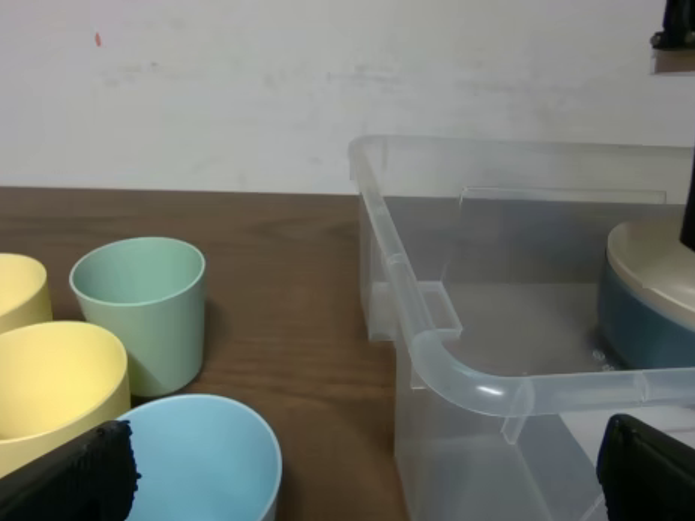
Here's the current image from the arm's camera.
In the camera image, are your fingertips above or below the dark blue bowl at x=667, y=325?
Below
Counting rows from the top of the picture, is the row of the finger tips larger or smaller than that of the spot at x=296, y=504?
Smaller
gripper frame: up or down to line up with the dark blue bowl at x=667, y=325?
Down
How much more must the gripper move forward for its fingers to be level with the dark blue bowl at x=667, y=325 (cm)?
About 19.4 cm
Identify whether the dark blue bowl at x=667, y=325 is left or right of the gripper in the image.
Right
